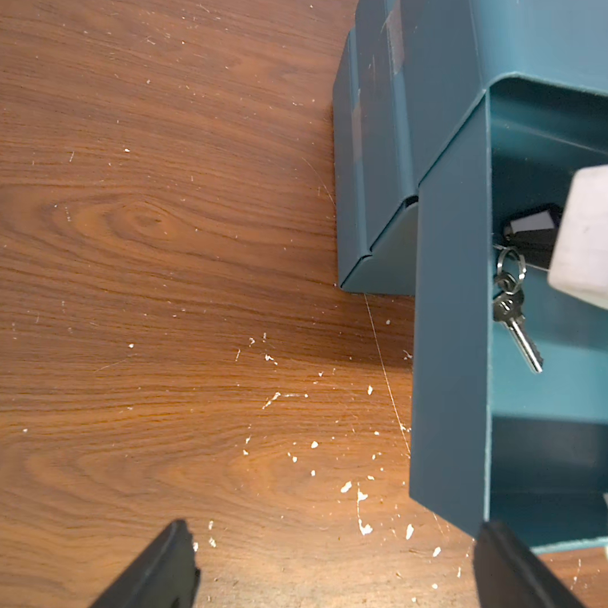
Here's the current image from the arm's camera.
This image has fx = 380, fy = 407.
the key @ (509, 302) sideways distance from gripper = Right: 92 millimeters
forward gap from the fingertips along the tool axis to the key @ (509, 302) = 119 millimeters
